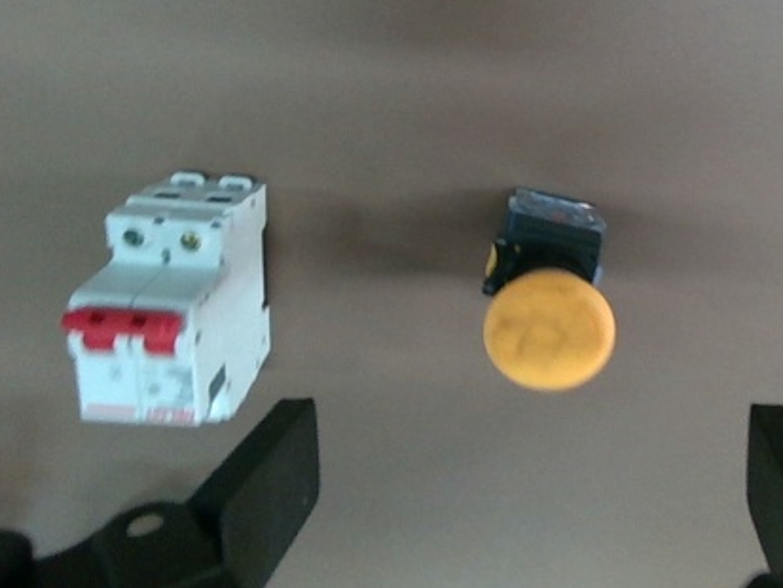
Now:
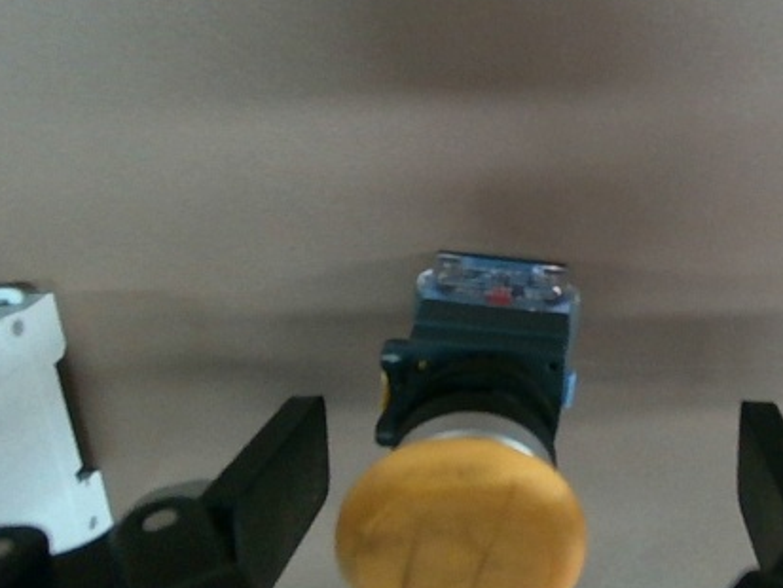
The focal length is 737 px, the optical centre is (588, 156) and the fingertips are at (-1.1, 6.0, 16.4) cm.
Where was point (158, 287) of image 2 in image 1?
[333, 189]
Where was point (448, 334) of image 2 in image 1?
[530, 233]
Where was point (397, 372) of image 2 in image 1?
[502, 250]
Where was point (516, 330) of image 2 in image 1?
[570, 235]
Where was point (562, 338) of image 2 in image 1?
[597, 243]
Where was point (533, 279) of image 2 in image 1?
[577, 211]
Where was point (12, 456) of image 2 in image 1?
[243, 283]
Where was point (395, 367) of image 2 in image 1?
[502, 247]
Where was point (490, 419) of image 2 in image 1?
[567, 270]
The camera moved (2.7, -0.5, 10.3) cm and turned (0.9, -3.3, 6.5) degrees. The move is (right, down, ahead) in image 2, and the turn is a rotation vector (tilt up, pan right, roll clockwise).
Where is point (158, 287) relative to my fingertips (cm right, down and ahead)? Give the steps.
In image 1: (333, 189)
Lens distortion: small
Without the rotation = (333, 189) rotated by (-0.9, 3.3, -6.5) degrees = (385, 226)
Parallax in x = 385 - 158 = 227 px
Pixels from centre = 385 - 588 = -203 px
Depth = (focal length * move right - pixels from centre * move ahead) / parallax = (737 * 2.7 - (-203) * 10.3) / 227 = (1989.9 - (-2090.9)) / 227 = 4080.8 / 227 = 18.0 cm
Right of the camera = (x - centre x) * depth / focal length = (158 - 588) * 18.0 / 737 = -10.5 cm
Down from the camera = (y - centre y) * depth / focal length = (287 - 156) * 18.0 / 737 = 3.2 cm
Offset = (right, down, depth) - fingertips = (-10.5, 3.2, 18.0) - (-1.1, 6.0, 16.4) = (-9.4, -2.8, 1.6) cm
If I closed now, would that point be between the fingertips? no
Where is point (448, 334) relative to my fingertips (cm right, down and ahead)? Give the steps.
In image 1: (530, 233)
Lens distortion: small
Without the rotation = (530, 233) rotated by (-0.9, 3.3, -6.5) degrees = (582, 248)
Parallax in x = 582 - 448 = 134 px
Pixels from centre = 582 - 588 = -6 px
Depth = (focal length * move right - pixels from centre * move ahead) / parallax = (737 * 2.7 - (-6) * 10.3) / 134 = (1989.9 - (-61.8)) / 134 = 2051.7 / 134 = 15.3 cm
Right of the camera = (x - centre x) * depth / focal length = (448 - 588) * 15.3 / 737 = -2.9 cm
Down from the camera = (y - centre y) * depth / focal length = (334 - 156) * 15.3 / 737 = 3.7 cm
Offset = (right, down, depth) - fingertips = (-2.9, 3.7, 15.3) - (-1.1, 6.0, 16.4) = (-1.8, -2.3, -1.1) cm
If I closed now, would that point be between the fingertips? no
